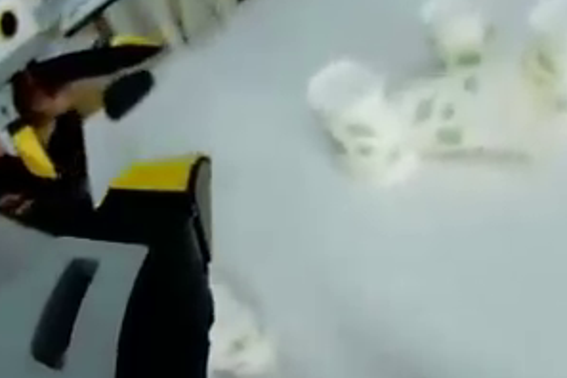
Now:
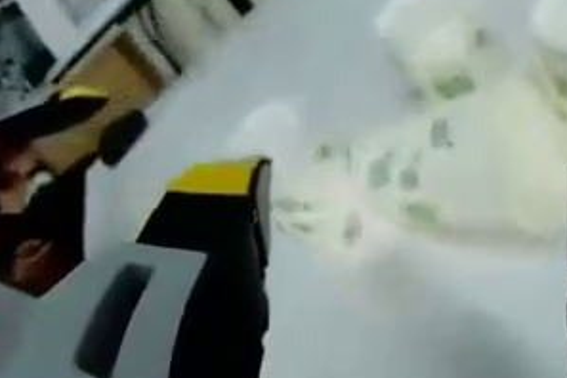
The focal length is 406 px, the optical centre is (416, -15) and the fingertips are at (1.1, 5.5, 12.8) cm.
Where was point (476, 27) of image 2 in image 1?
[488, 24]
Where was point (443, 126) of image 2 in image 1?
[471, 80]
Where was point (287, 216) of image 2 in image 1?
[353, 140]
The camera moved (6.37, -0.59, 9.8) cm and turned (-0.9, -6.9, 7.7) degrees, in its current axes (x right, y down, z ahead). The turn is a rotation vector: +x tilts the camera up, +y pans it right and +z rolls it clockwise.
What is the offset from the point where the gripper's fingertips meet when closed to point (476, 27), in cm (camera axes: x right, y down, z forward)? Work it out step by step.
In image 1: (488, 24)
Lens distortion: small
With the camera's turn undone = (488, 24) rotated by (0.9, 6.9, -7.7) degrees = (544, 5)
Parallax in x = 544 - 476 = 68 px
Pixels from centre = 544 - 416 = 128 px
Depth = (focal length · move right - pixels from centre · move ahead) / parallax = (406 · 6.37 - 128 · 9.8) / 68 = (2586.22 - 1254.4) / 68 = 1331.82 / 68 = 19.6 cm
Right of the camera = (x - centre x) · depth / focal length = (476 - 416) · 19.6 / 406 = 2.9 cm
Down from the camera = (y - centre y) · depth / focal length = (27 - (-15)) · 19.6 / 406 = 2.0 cm
From the fingertips = (right, down, depth) - fingertips = (2.9, 2.0, 19.6) - (1.1, 5.5, 12.8) = (1.8, -3.5, 6.8) cm
Between the fingers? no
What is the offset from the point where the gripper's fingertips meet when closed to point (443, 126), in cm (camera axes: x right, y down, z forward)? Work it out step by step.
In image 1: (471, 80)
Lens distortion: small
With the camera's turn undone = (471, 80) rotated by (0.9, 6.9, -7.7) degrees = (534, 64)
Parallax in x = 534 - 443 = 91 px
Pixels from centre = 534 - 416 = 118 px
Depth = (focal length · move right - pixels from centre · move ahead) / parallax = (406 · 6.37 - 118 · 9.8) / 91 = (2586.22 - 1156.4) / 91 = 1429.82 / 91 = 15.7 cm
Right of the camera ≈ 1.1 cm
Down from the camera ≈ 5.7 cm
From the fingertips = (right, down, depth) - fingertips = (1.1, 5.7, 15.7) - (1.1, 5.5, 12.8) = (0.0, 0.2, 2.9) cm
Between the fingers? no
